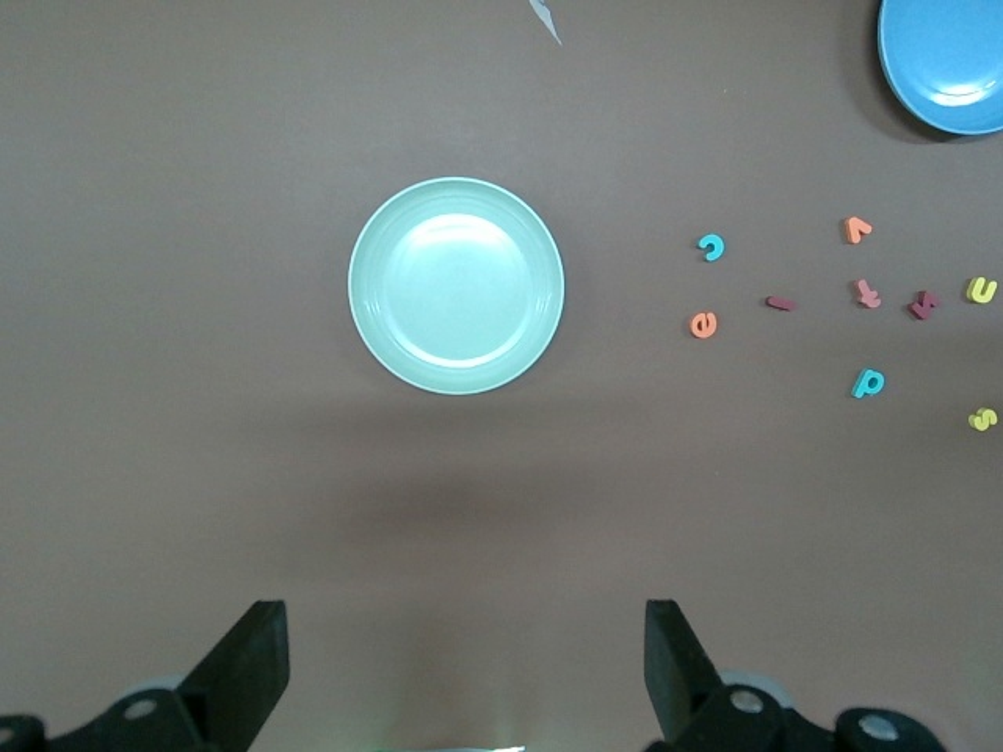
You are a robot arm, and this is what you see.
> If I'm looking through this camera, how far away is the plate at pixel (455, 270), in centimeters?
Roughly 57.5 cm from the viewpoint.
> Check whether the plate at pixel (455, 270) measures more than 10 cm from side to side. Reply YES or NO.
YES
